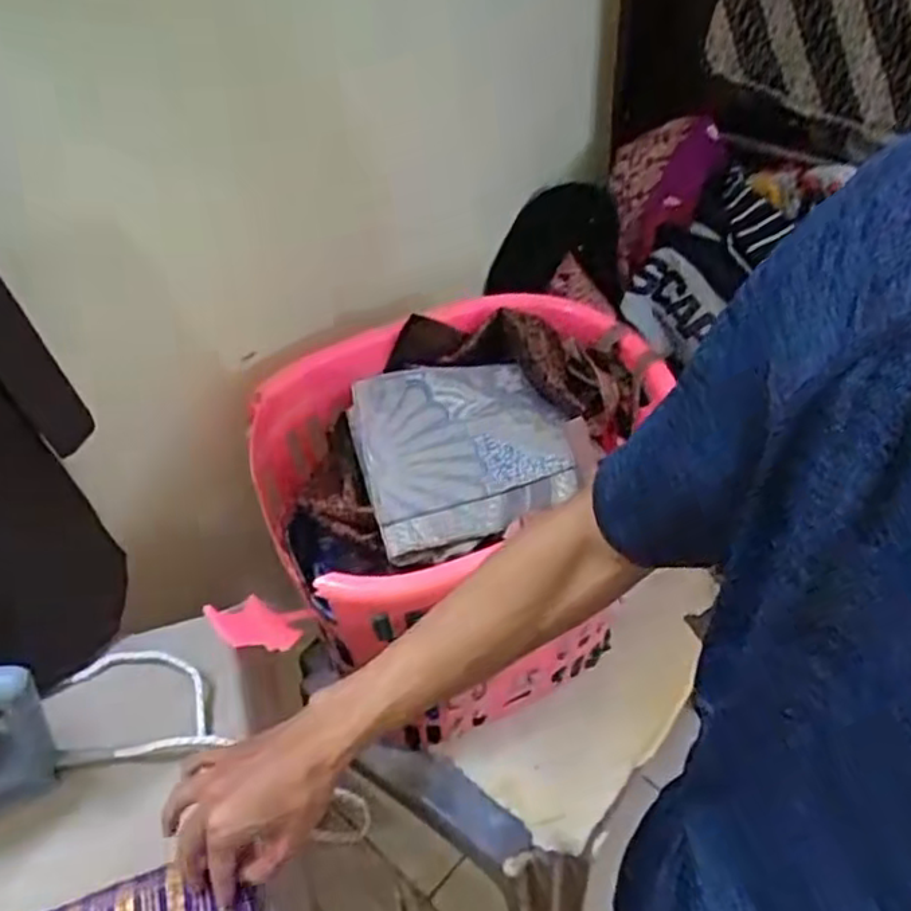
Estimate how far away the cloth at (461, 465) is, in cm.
87.1
